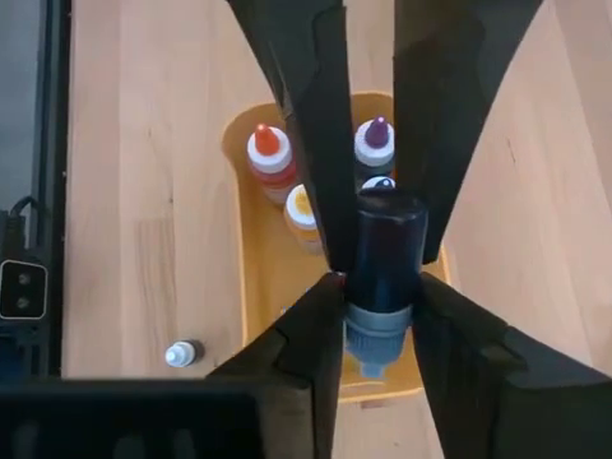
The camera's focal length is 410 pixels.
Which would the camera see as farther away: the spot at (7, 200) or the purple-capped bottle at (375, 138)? the spot at (7, 200)
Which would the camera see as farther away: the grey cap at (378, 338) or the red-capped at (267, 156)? the red-capped
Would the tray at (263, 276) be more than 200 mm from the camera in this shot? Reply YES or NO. YES
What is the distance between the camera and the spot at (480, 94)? 8.3 cm
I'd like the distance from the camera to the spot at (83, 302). 35.8 cm
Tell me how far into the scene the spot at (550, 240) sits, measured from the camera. 33.9 cm
